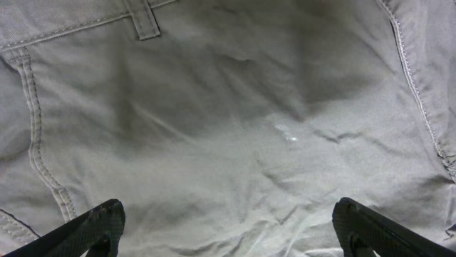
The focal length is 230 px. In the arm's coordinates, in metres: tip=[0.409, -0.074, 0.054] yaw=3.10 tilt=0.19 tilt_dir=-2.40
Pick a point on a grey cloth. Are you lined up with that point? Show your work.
Grey cloth: at (251, 116)
Spot straight below the gripper: (216, 149)
Offset right in the image: about 0.022 m
Offset up in the image: about 0.022 m
Image right, in the arm's axes = (cos(yaw), sin(yaw)) = (cos(3.10), sin(3.10)) = (-0.999, 0.042)
Image up, in the arm's axes = (-sin(yaw), cos(yaw)) = (-0.042, -0.999)
Move = offset right * image right + offset up * image up = 0.022 * (-0.999, 0.042) + 0.022 * (-0.042, -0.999) = (-0.023, -0.021) m
New position = tip + move = (0.409, -0.074) + (-0.023, -0.021) = (0.386, -0.095) m
Distance to move = sqrt((-0.023)^2 + (-0.021)^2) = 0.031 m
Lined up (within 0.02 m)? 0.031 >= 0.02, so no
